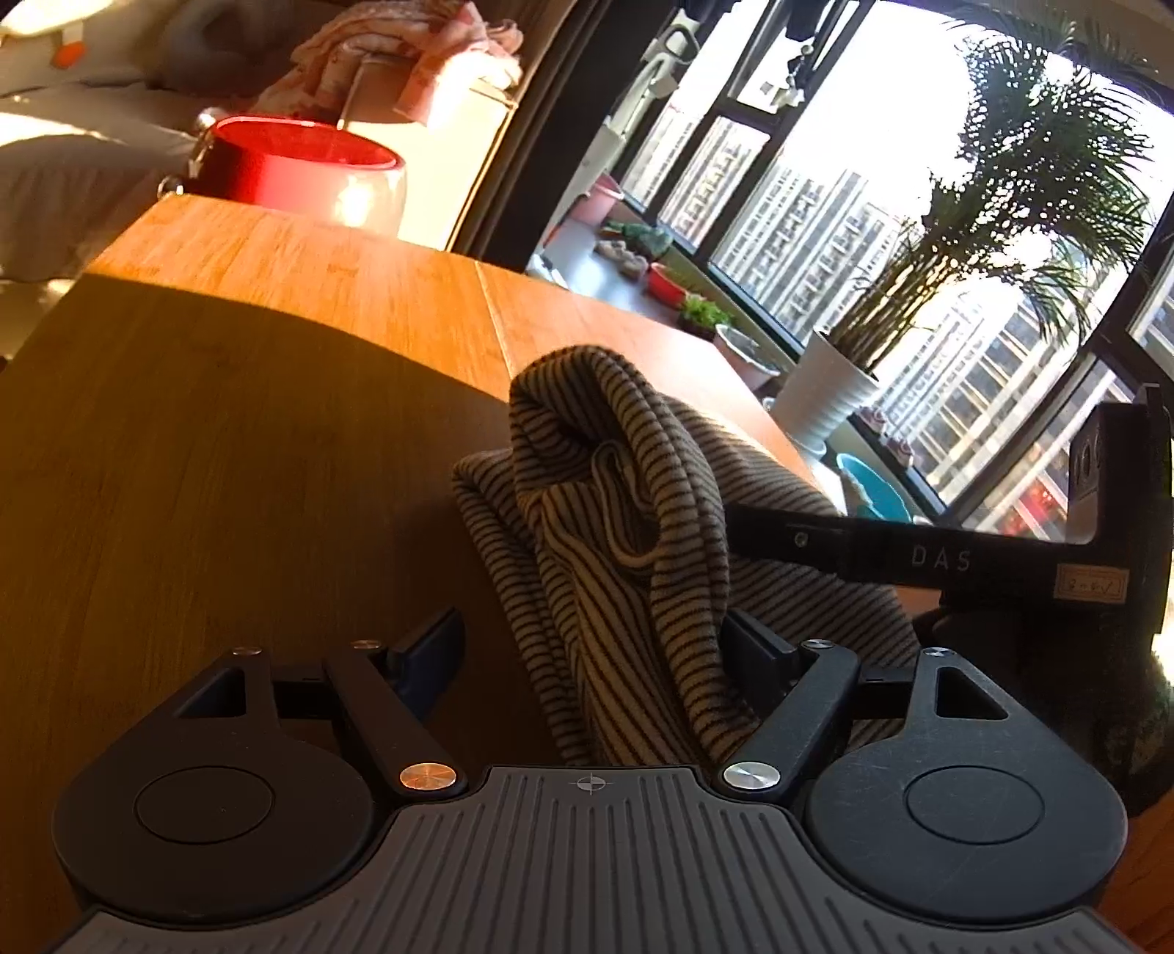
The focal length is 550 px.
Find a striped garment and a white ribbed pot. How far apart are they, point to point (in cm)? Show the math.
Striped garment: at (596, 525), depth ≈ 14.5 cm
White ribbed pot: at (825, 385), depth ≈ 177.1 cm
Difference across the image ≈ 89.5 cm
Depth difference = 177.1 - 14.5 = 162.6 cm
Distance = sqrt(difference across the image^2 + depth difference^2) = sqrt(89.5^2 + 162.6^2) = 185.6 cm
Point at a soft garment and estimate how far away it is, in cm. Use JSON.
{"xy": [454, 48], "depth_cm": 55.1}
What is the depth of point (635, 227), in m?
3.090
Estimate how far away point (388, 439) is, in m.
0.228
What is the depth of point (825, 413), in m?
1.817
